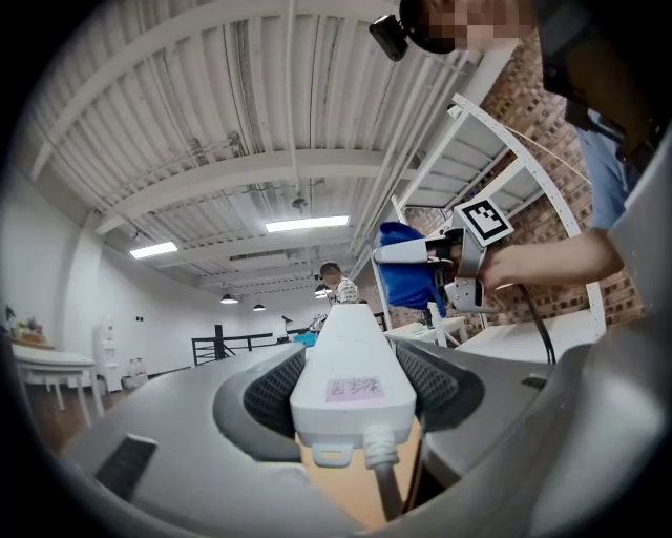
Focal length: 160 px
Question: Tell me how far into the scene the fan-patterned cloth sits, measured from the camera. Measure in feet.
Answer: The camera can't see the fan-patterned cloth from here.

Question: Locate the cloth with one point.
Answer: x=411, y=278

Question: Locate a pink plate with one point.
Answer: I can't see the pink plate here.

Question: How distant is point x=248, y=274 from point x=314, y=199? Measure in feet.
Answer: around 8.8 ft

